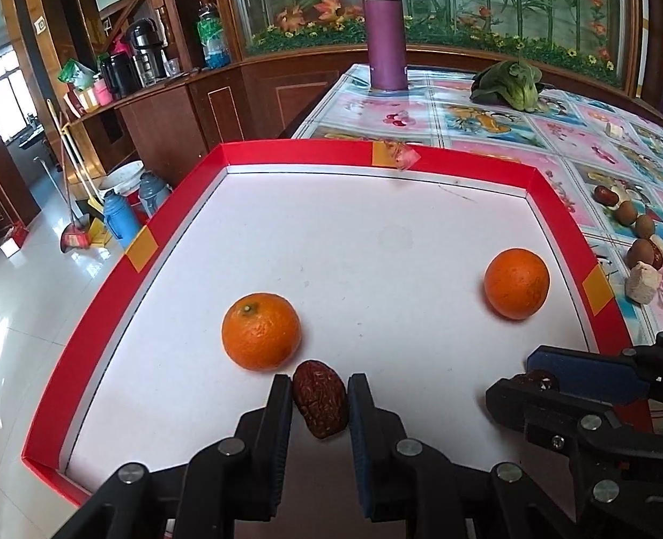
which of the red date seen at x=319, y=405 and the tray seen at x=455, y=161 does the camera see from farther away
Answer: the tray
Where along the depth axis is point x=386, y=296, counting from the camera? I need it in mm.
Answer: 163 mm
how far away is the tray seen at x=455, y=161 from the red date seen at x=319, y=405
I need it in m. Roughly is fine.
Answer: 0.21 m
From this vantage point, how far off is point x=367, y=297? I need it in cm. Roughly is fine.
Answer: 16 cm
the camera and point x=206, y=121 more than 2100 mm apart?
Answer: no
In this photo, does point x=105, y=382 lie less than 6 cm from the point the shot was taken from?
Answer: no
